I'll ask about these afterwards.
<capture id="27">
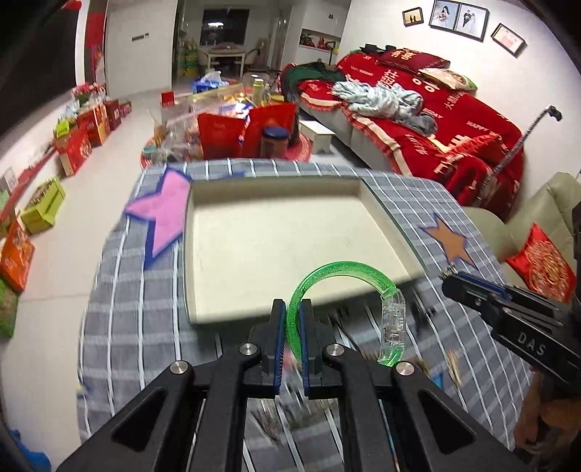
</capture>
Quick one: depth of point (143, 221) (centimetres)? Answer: 27.4
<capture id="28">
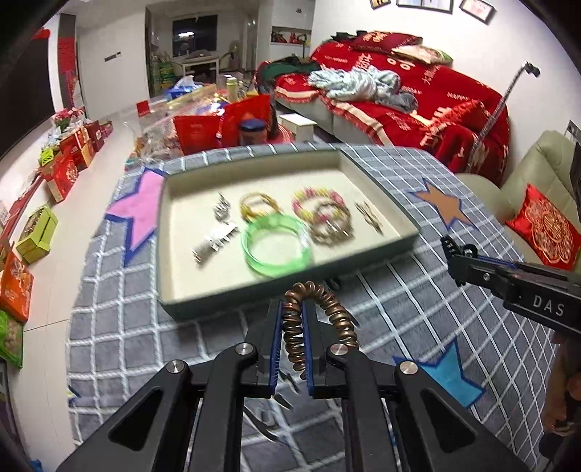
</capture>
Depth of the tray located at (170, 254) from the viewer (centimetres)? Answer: 22.7
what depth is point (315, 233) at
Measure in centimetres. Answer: 25.5
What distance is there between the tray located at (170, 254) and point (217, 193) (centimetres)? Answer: 11.6
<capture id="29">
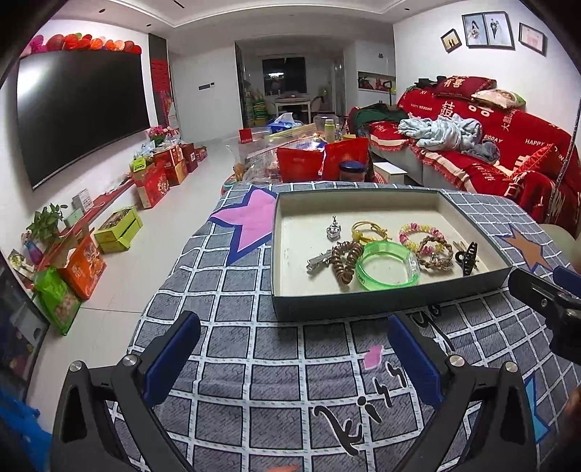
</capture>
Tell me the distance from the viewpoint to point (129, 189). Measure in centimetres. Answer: 160.9
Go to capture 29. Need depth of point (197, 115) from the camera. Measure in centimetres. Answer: 372.3
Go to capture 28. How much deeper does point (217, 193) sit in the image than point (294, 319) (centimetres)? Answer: 18.9
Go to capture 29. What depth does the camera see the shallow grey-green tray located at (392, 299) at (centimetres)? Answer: 18.3
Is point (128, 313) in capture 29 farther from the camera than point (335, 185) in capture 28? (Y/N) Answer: Y.
